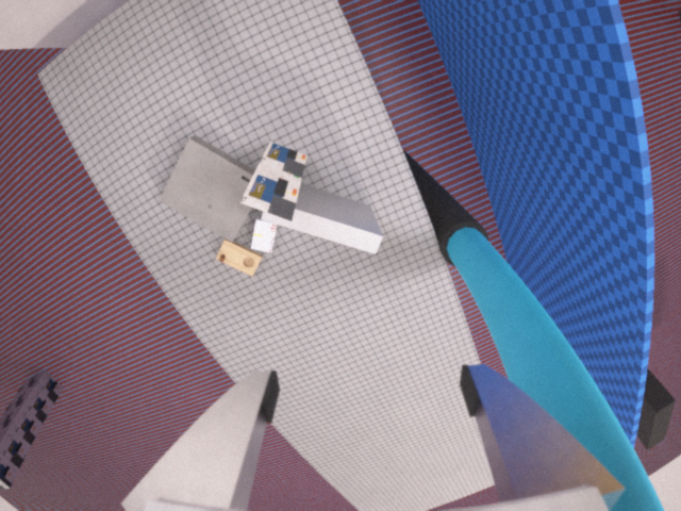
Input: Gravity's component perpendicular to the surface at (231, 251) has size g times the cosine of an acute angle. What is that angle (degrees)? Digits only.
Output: 1
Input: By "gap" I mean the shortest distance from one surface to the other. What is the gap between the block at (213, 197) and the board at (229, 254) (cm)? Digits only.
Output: 1.2
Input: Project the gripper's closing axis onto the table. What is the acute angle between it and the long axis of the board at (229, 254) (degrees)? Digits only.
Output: 33
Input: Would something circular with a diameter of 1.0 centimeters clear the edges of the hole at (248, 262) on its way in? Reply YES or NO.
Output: YES.
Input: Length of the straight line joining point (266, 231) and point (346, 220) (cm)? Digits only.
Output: 16.9
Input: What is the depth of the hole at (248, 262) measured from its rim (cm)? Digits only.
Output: 0.8
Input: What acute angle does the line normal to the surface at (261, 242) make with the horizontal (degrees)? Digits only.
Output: 90
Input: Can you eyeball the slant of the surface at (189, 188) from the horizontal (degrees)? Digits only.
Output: 0
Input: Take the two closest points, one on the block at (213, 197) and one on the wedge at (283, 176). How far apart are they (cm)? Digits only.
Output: 1.7
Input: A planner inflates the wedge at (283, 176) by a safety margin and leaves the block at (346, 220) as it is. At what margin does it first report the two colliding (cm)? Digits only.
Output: 1.0
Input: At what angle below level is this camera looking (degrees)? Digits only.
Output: 64
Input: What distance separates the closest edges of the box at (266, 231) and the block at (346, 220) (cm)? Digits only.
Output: 4.7
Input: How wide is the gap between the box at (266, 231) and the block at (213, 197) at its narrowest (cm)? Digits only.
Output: 1.6
